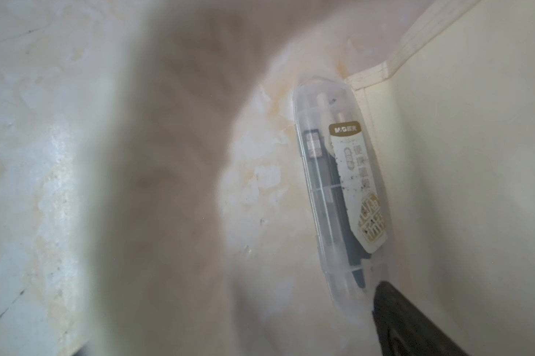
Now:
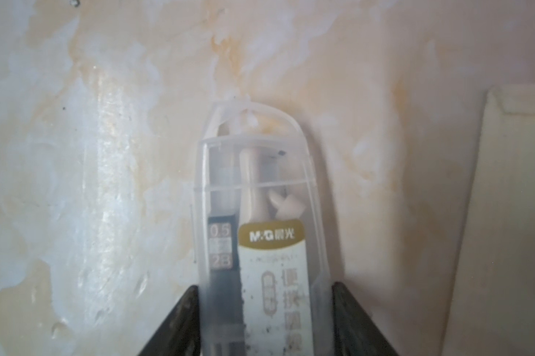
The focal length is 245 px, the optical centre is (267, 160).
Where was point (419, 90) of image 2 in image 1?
[350, 65]
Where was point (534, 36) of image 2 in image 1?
[396, 30]
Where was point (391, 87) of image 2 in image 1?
[336, 66]
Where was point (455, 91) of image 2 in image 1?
[368, 62]
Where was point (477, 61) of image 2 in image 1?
[374, 46]
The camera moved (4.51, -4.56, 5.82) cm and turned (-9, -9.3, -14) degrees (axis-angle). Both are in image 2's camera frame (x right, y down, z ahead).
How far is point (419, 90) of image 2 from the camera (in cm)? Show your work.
Same point in image 1: (350, 65)
Lens distortion: small, but non-square pixels can throw off triangulation
Depth ≈ 9.8 cm
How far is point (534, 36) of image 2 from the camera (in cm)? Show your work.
Same point in image 1: (396, 30)
Lens distortion: small, but non-square pixels can throw off triangulation
Depth ≈ 10.1 cm
